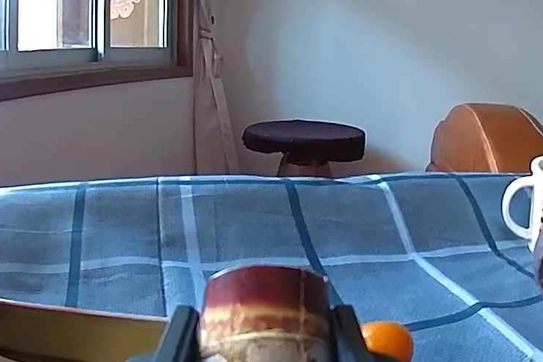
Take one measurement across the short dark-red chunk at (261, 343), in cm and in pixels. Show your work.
True size ≈ 3.1 cm
Edges: (199, 348), (332, 339)
Apparent size = √((332 - 199)² + (348 - 339)²) = 133 px
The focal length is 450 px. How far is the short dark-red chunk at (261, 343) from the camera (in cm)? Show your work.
Depth = focal length × true size / apparent size = 450 × 3.1 / 133 = 10.5 cm
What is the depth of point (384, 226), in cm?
43.1
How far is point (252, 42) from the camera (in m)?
2.496
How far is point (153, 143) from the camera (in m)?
2.072
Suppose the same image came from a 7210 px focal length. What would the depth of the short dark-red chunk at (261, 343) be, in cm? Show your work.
Depth = focal length × true size / apparent size = 7210 × 3.1 / 133 = 168.1 cm
